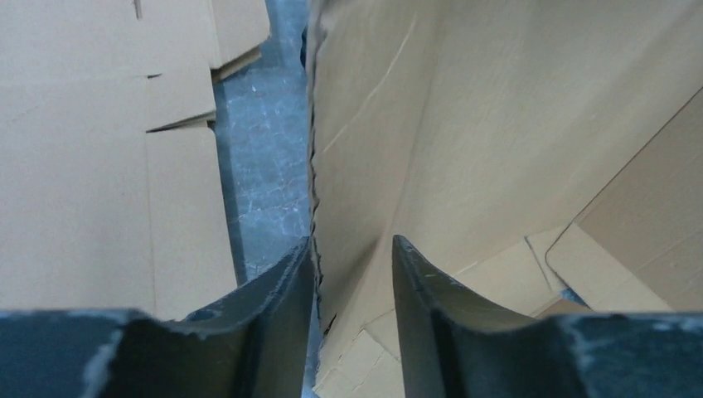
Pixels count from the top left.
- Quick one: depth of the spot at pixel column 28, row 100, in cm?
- Around 28.7 centimetres
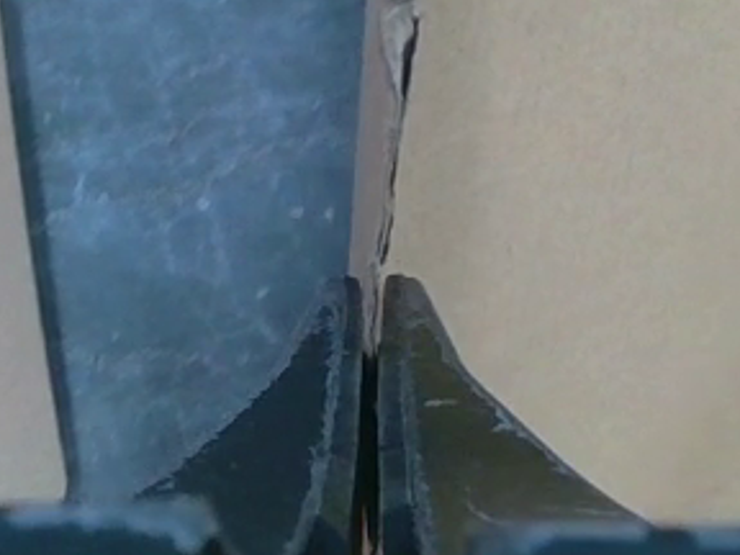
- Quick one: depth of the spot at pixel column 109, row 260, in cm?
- Around 33.8 centimetres
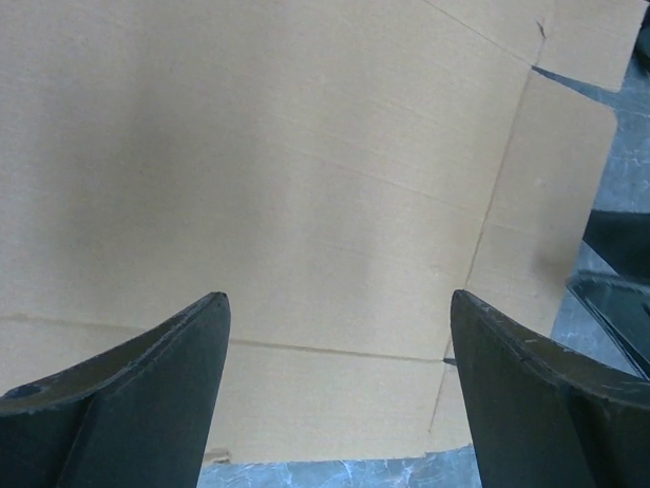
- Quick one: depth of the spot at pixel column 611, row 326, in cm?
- Around 23.0 centimetres
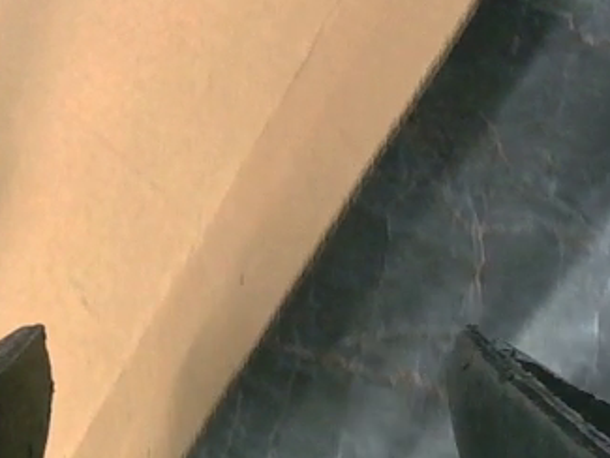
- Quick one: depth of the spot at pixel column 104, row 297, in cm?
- Around 21.3 centimetres
